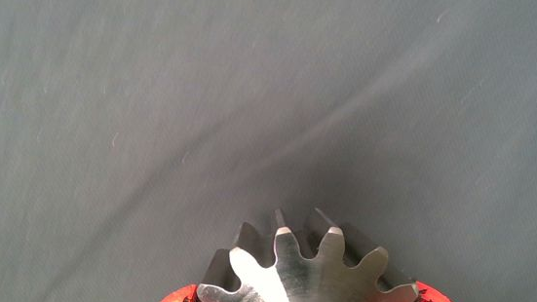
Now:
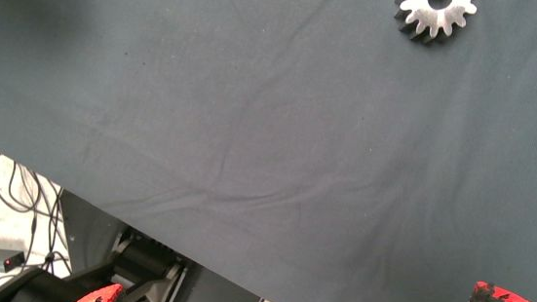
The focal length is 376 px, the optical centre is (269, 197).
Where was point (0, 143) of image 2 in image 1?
out of view
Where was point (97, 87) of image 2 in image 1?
out of view
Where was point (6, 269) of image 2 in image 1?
out of view
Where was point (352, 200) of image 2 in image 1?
out of view
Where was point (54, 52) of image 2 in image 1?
out of view
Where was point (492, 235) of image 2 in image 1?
out of view
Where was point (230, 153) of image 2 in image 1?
out of view
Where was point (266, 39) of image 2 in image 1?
out of view
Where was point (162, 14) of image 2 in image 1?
out of view
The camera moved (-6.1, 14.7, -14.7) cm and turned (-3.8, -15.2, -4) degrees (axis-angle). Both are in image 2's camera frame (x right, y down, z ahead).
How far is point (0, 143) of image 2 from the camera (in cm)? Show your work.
In image 1: out of view, so can't triangulate
Depth ≈ 34.2 cm
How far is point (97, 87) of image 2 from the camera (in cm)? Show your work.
In image 1: out of view, so can't triangulate
Depth ≈ 32.1 cm
